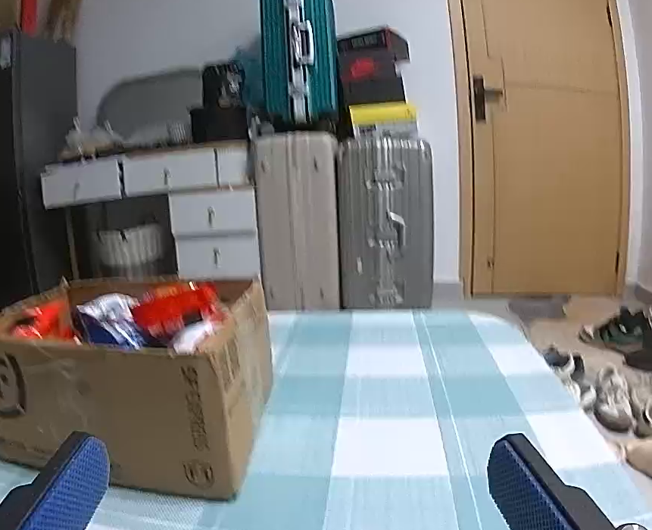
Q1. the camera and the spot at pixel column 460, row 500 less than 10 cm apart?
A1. Nope.

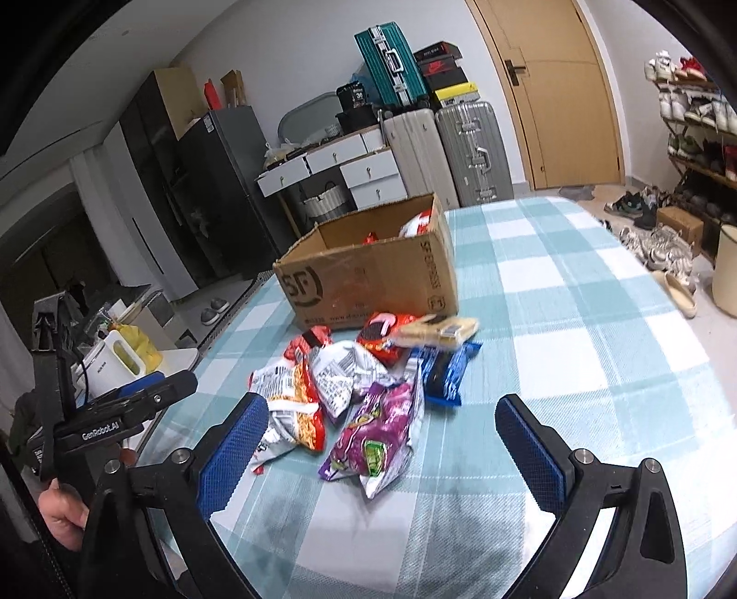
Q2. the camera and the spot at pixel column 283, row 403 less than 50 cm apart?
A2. Yep.

